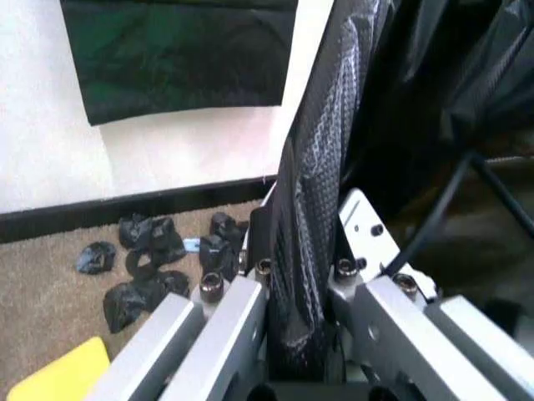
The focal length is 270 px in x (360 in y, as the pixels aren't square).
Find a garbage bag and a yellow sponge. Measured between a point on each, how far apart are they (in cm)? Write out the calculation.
Garbage bag: at (148, 58), depth ≈ 35.1 cm
Yellow sponge: at (68, 379), depth ≈ 37.0 cm
Gap in the image plane ≈ 34.9 cm
Depth gap = 37.0 - 35.1 = 1.9 cm
Straight-line distance = sqrt(gap in the image plane^2 + depth gap^2) = sqrt(34.9^2 + 1.9^2) = 35.0 cm
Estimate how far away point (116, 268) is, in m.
0.495
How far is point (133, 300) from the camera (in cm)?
47.0
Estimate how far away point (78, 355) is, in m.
0.388
